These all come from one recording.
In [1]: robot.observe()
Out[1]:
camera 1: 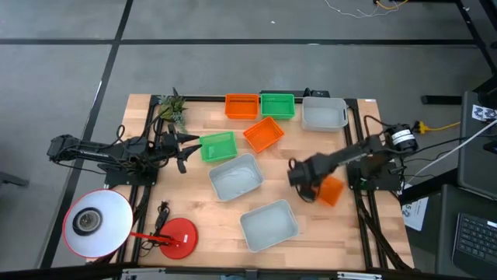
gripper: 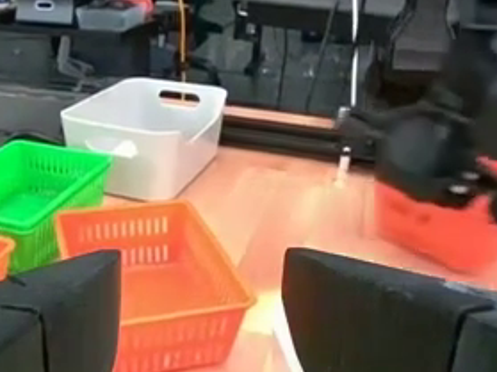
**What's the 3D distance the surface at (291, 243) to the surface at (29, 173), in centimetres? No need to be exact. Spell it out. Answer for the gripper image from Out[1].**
twenty-eight centimetres

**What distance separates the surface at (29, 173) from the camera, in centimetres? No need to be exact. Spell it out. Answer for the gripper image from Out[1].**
fifty-eight centimetres

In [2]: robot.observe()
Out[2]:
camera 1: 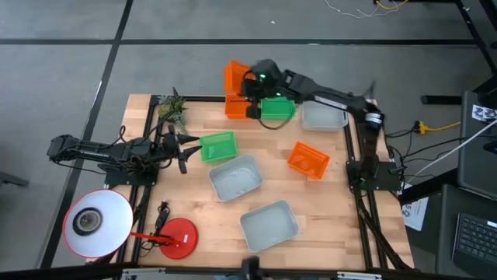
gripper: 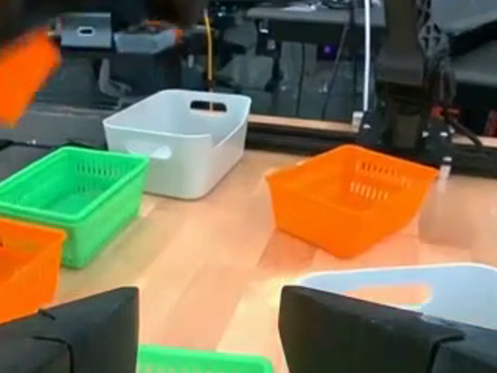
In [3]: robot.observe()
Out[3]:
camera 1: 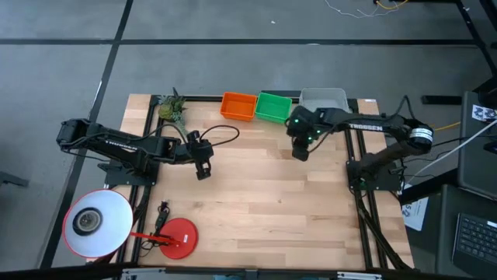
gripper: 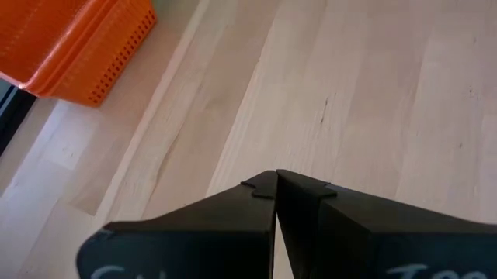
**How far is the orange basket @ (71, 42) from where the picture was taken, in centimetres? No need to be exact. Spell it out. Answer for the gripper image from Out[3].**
twenty centimetres

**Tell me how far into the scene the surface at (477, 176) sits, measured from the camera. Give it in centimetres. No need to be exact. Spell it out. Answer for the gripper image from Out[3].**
eighteen centimetres

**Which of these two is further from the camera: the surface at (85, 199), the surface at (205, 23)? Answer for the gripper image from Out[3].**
the surface at (205, 23)

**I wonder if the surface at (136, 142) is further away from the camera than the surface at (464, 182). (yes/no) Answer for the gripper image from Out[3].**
yes

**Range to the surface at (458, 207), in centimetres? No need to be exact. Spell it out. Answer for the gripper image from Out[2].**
sixty-one centimetres

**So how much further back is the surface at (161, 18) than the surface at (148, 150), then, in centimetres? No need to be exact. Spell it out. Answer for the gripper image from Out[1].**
one hundred fifty-four centimetres

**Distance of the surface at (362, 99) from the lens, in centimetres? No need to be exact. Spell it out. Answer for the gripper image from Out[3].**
twenty-one centimetres

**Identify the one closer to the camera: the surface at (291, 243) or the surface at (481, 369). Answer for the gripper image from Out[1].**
the surface at (481, 369)

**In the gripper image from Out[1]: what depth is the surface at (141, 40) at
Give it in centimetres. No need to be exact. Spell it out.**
two hundred nine centimetres

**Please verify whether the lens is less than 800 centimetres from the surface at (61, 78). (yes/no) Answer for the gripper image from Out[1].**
yes

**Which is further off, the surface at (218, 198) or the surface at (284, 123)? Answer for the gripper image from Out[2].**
the surface at (284, 123)

